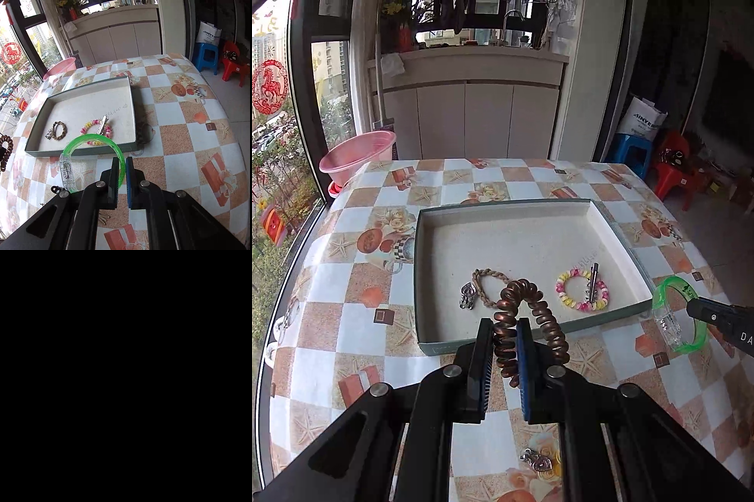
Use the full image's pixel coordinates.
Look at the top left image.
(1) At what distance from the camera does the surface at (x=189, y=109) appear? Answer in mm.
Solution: 250 mm
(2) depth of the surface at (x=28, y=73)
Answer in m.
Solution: 0.905 m
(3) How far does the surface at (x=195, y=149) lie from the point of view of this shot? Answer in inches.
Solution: 7.7 in
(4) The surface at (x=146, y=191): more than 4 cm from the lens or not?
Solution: Yes
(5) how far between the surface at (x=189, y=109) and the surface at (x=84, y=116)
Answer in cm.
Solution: 26.0 cm
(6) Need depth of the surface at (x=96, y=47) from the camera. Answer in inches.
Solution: 48.7 in
